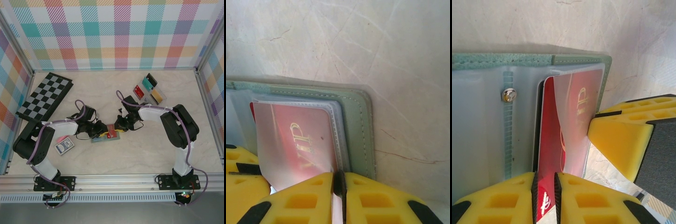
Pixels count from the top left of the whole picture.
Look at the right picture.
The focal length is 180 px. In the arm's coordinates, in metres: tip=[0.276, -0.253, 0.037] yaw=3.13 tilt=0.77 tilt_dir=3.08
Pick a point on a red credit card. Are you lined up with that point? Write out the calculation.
Red credit card: at (557, 135)
Going straight down, the gripper lands at: (526, 165)
Error right in the picture: about 0.021 m
Error up in the picture: about 0.013 m
Picture right, in the arm's axes = (cos(yaw), sin(yaw)) = (cos(3.13), sin(3.13)) = (-1.000, 0.012)
Picture up, in the arm's axes = (-sin(yaw), cos(yaw)) = (-0.012, -1.000)
Move = error right * picture right + error up * picture up = 0.021 * (-1.000, 0.012) + 0.013 * (-0.012, -1.000) = (-0.021, -0.013) m
Target = tip + move = (0.276, -0.253) + (-0.021, -0.013) = (0.255, -0.266) m
Length of the move = sqrt((-0.021)^2 + (-0.013)^2) = 0.025 m
Lined up (within 0.02 m)? 0.025 >= 0.02, so no
